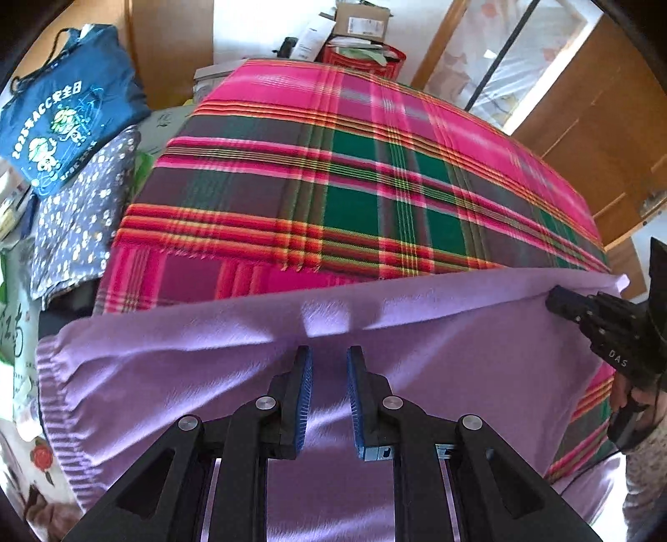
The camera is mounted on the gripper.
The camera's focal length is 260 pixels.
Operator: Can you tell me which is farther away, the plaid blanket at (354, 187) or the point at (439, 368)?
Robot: I think the plaid blanket at (354, 187).
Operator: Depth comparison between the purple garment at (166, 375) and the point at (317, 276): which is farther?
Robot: The point at (317, 276) is further away.
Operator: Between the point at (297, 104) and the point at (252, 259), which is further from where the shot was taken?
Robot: The point at (297, 104) is further away.
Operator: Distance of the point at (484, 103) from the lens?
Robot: 43.4 inches or so.
